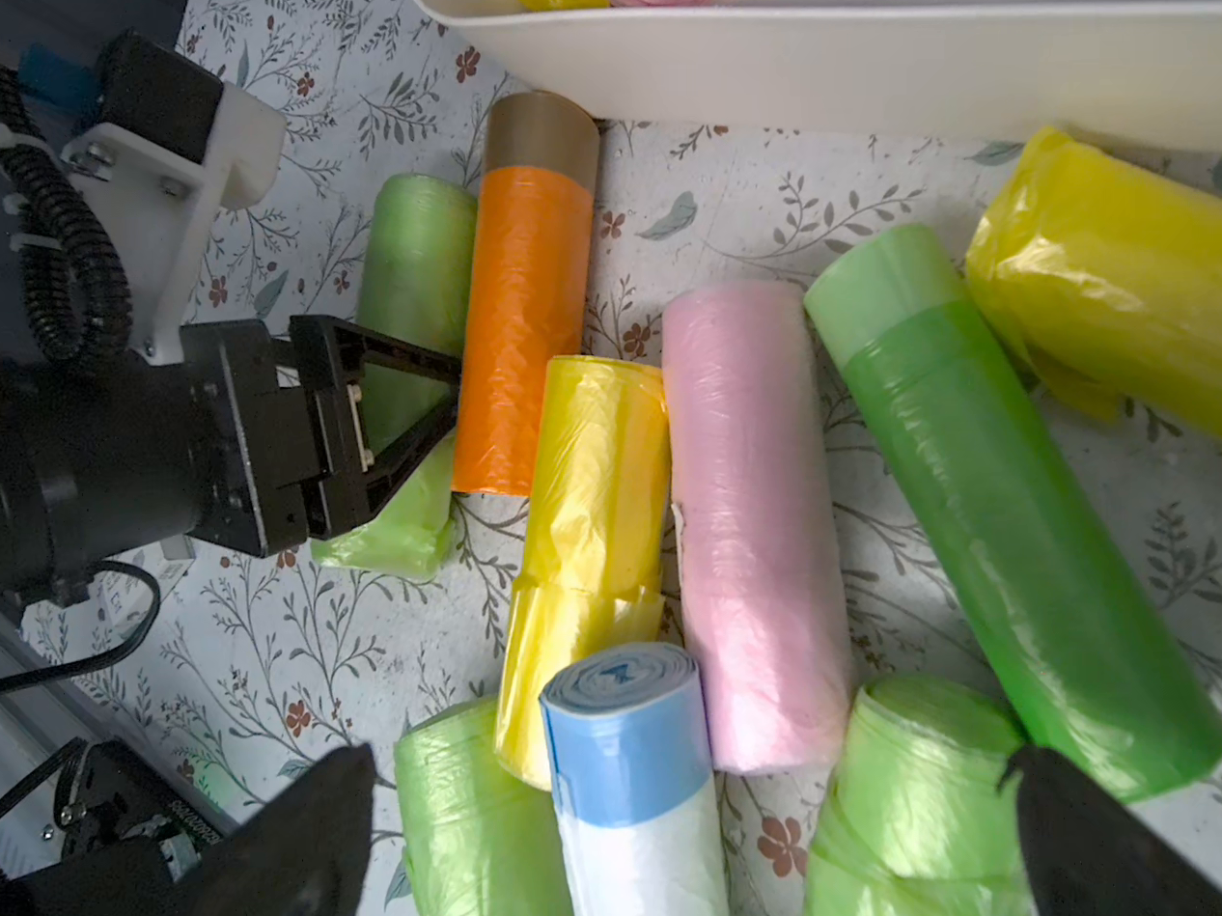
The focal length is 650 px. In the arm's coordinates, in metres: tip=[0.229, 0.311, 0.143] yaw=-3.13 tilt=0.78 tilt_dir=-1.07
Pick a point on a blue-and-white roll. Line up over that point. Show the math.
Blue-and-white roll: pixel (623, 707)
Going straight down, the gripper lands at: (854, 678)
Gap right in the image ≈ -0.054 m
Gap up in the image ≈ -0.005 m
Image right, in the arm's axes = (cos(yaw), sin(yaw)) = (cos(-3.13), sin(-3.13)) = (-1.000, -0.012)
Image up, in the arm's axes = (-sin(yaw), cos(yaw)) = (0.012, -1.000)
Move = gap right · image right + gap up · image up = -0.054 · (-1.000, -0.012) + (-0.005) · (0.012, -1.000) = (0.054, 0.006) m
Goal = tip + move = (0.229, 0.311) + (0.054, 0.006) = (0.283, 0.317) m
Length of the move = √(0.054² + 0.006²) = 0.054 m
Lined up before moving (within 0.02 m)? 0.054 ≥ 0.02, so no
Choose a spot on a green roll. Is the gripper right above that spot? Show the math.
Green roll: pixel (1086, 658)
Going straight down, the gripper lands at: (854, 678)
Gap right in the image ≈ 0.057 m
Gap up in the image ≈ 0.009 m
Image right, in the arm's axes = (cos(yaw), sin(yaw)) = (cos(-3.13), sin(-3.13)) = (-1.000, -0.012)
Image up, in the arm's axes = (-sin(yaw), cos(yaw)) = (0.012, -1.000)
Move = gap right · image right + gap up · image up = 0.057 · (-1.000, -0.012) + 0.009 · (0.012, -1.000) = (-0.057, -0.010) m
Goal = tip + move = (0.229, 0.311) + (-0.057, -0.010) = (0.172, 0.301) m
Length of the move = √((-0.057)² + (-0.010)²) = 0.058 m
Lined up (within 0.02 m)? 0.058 ≥ 0.02, so no
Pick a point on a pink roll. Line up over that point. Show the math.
Pink roll: pixel (751, 493)
Going straight down, the gripper lands at: (854, 678)
Gap right in the image ≈ -0.023 m
Gap up in the image ≈ 0.048 m
Image right, in the arm's axes = (cos(yaw), sin(yaw)) = (cos(-3.13), sin(-3.13)) = (-1.000, -0.012)
Image up, in the arm's axes = (-sin(yaw), cos(yaw)) = (0.012, -1.000)
Move = gap right · image right + gap up · image up = -0.023 · (-1.000, -0.012) + 0.048 · (0.012, -1.000) = (0.024, -0.048) m
Goal = tip + move = (0.229, 0.311) + (0.024, -0.048) = (0.253, 0.263) m
Length of the move = √(0.024² + (-0.048)²) = 0.054 m
Lined up before moving (within 0.02 m)? 0.054 ≥ 0.02, so no
